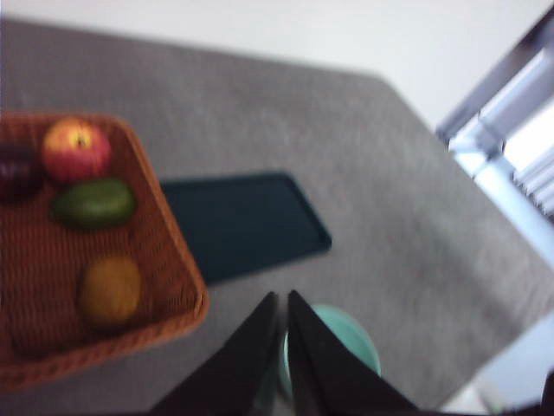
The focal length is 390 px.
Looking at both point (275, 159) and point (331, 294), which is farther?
point (275, 159)

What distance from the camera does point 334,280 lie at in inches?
22.66

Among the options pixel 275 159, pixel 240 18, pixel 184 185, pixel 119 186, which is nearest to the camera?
pixel 119 186

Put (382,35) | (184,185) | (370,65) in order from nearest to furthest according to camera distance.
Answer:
(184,185) → (382,35) → (370,65)

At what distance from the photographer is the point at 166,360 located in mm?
399

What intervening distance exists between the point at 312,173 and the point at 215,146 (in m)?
0.18

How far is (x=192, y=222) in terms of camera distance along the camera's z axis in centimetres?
51.9

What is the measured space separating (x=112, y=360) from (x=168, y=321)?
7.3cm

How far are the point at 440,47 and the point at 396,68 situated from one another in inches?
6.33

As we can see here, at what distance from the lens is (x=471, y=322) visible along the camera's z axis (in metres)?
0.66

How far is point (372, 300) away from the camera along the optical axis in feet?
1.92

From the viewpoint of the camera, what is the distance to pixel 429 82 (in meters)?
1.40

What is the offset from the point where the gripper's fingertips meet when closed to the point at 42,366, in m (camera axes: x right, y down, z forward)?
(-0.181, 0.088, 0.172)

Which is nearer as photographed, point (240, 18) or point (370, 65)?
point (240, 18)

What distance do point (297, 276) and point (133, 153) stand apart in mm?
266

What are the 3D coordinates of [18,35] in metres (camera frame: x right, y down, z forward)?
(-0.400, -0.262, 0.591)

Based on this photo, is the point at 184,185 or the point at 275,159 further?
the point at 275,159

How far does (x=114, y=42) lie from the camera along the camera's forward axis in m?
0.69

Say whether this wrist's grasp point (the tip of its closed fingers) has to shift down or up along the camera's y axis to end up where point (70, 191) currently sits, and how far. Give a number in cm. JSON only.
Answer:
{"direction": "up", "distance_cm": 4.7}

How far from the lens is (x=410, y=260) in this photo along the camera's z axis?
68.9 centimetres

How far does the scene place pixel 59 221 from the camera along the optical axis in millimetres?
420

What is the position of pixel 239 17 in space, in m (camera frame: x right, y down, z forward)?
(-0.090, -0.389, 0.806)

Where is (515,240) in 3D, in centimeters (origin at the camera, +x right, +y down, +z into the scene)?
(53.7, 7.4, 91.6)

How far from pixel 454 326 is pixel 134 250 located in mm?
503

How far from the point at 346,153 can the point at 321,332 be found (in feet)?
2.45

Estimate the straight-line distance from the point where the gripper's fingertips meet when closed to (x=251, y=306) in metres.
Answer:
0.37

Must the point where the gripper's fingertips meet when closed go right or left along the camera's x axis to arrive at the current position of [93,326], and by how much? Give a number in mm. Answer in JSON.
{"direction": "left", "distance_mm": 176}
